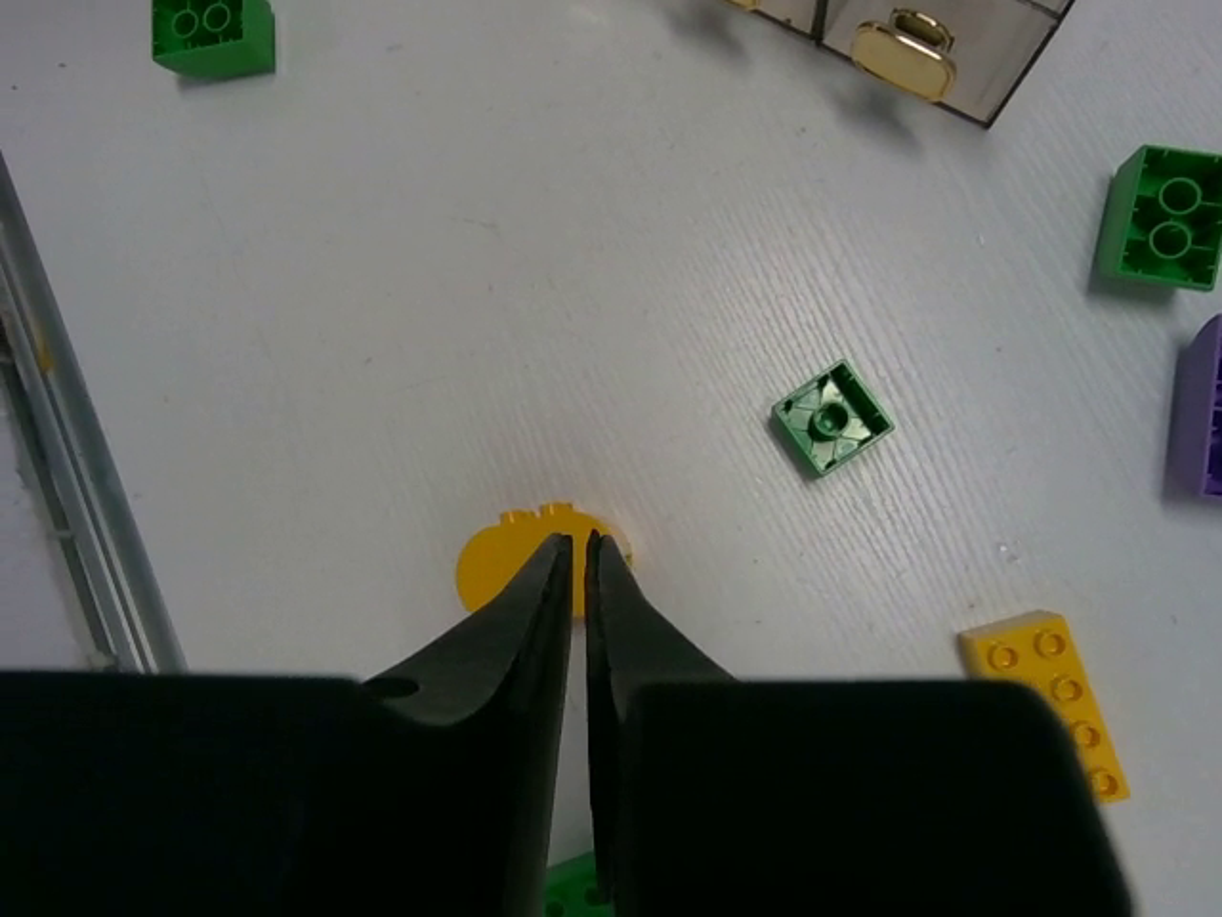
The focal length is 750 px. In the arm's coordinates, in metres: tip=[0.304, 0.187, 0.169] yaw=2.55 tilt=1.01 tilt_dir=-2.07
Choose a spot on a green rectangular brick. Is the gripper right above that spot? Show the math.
Green rectangular brick: pixel (829, 419)
Where the gripper would land: (648, 557)
Error right in the image: about 0.069 m
Error up in the image: about 0.053 m
Image right, in the arm's axes = (cos(yaw), sin(yaw)) = (cos(2.55), sin(2.55)) = (-0.830, 0.558)
Image up, in the arm's axes = (-sin(yaw), cos(yaw)) = (-0.558, -0.830)
Move = error right * image right + error up * image up = 0.069 * (-0.830, 0.558) + 0.053 * (-0.558, -0.830) = (-0.087, -0.005) m
New position = tip + move = (0.304, 0.187) + (-0.087, -0.005) = (0.217, 0.182) m
Distance to move = sqrt((-0.087)^2 + (-0.005)^2) = 0.087 m
Lined up (within 0.02 m)? 0.087 >= 0.02, so no
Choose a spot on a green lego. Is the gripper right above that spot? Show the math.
Green lego: pixel (1159, 237)
Where the gripper would land: (648, 557)
Error right in the image: about 0.186 m
Error up in the image: about 0.115 m
Image right, in the arm's axes = (cos(yaw), sin(yaw)) = (cos(2.55), sin(2.55)) = (-0.830, 0.558)
Image up, in the arm's axes = (-sin(yaw), cos(yaw)) = (-0.558, -0.830)
Move = error right * image right + error up * image up = 0.186 * (-0.830, 0.558) + 0.115 * (-0.558, -0.830) = (-0.219, 0.008) m
New position = tip + move = (0.304, 0.187) + (-0.219, 0.008) = (0.085, 0.195) m
Distance to move = sqrt((-0.219)^2 + 0.008^2) = 0.219 m
Lined up (within 0.02 m)? 0.219 >= 0.02, so no
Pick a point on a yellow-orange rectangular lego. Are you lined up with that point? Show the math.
Yellow-orange rectangular lego: pixel (1028, 648)
Where the gripper would land: (648, 557)
Error right in the image: about 0.135 m
Error up in the image: about -0.030 m
Image right, in the arm's axes = (cos(yaw), sin(yaw)) = (cos(2.55), sin(2.55)) = (-0.830, 0.558)
Image up, in the arm's axes = (-sin(yaw), cos(yaw)) = (-0.558, -0.830)
Move = error right * image right + error up * image up = 0.135 * (-0.830, 0.558) + (-0.030) * (-0.558, -0.830) = (-0.095, 0.100) m
New position = tip + move = (0.304, 0.187) + (-0.095, 0.100) = (0.209, 0.287) m
Distance to move = sqrt((-0.095)^2 + 0.100^2) = 0.138 m
Lined up (within 0.02 m)? 0.138 >= 0.02, so no
